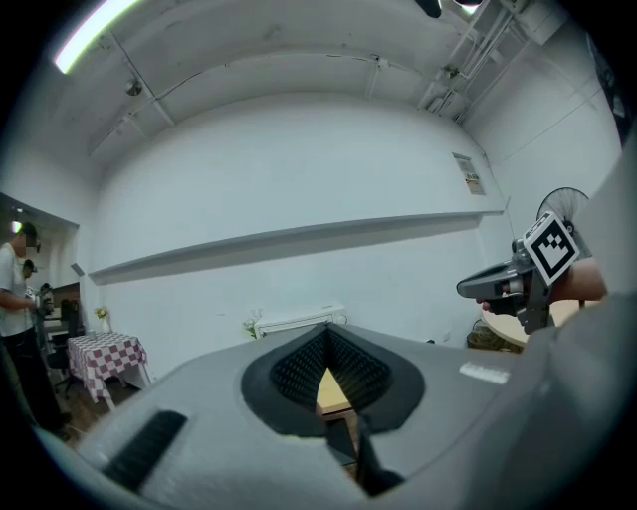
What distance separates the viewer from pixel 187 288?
92.7 centimetres

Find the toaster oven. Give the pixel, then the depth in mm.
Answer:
[298,322], 615 mm

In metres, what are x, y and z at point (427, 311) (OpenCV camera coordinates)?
(0.875, 0.492, 1.066)

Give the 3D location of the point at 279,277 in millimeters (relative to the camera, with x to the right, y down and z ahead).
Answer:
(-303, 171, 1010)

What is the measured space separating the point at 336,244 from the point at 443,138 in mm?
1862

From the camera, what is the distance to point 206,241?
84.4 centimetres

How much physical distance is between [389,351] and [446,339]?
1.65m

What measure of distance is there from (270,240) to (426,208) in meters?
1.22

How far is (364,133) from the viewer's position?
1.09 m

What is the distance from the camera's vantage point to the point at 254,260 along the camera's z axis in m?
1.01

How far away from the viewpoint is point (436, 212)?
3.393ft

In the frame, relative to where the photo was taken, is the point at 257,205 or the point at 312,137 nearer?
the point at 257,205

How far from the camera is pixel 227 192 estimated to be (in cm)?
90.5

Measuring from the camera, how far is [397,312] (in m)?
1.04

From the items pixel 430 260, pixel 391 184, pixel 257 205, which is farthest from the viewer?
pixel 430 260

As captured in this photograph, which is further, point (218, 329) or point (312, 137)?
point (312, 137)

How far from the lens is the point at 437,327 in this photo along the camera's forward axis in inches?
41.44

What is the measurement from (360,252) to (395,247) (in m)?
0.30
